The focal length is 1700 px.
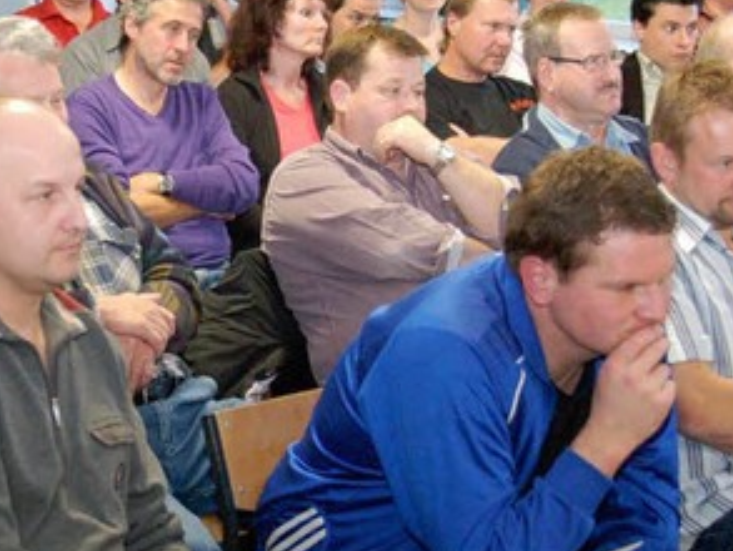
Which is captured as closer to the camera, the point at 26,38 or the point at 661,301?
the point at 661,301

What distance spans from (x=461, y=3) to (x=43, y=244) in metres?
2.75

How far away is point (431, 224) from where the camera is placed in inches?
131

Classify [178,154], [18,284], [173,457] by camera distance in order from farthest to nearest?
[178,154]
[173,457]
[18,284]

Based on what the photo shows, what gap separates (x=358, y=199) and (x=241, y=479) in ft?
2.94

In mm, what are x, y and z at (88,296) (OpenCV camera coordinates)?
(-451, 35, 2745)

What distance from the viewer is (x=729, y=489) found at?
275 centimetres

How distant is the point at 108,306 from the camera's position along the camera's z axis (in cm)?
291

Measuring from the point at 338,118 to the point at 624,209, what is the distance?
1.37m

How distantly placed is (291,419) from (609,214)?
64 cm

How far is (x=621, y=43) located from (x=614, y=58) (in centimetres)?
352

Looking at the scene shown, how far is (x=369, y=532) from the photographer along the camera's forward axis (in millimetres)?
2265

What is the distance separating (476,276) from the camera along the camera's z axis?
2.28 metres

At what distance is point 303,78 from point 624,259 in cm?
243

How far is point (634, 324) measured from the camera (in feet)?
7.27

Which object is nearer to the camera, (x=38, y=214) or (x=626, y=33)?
(x=38, y=214)

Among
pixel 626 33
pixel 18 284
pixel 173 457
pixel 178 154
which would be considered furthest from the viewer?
pixel 626 33

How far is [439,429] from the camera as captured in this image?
2.13 meters

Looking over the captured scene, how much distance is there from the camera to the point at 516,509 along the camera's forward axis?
7.12 ft

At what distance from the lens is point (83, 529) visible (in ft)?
6.77

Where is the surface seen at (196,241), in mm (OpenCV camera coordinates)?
(-402, -80, 4013)

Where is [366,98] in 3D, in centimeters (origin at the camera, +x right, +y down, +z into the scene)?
(0, -35, 343)

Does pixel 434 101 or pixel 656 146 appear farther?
pixel 434 101
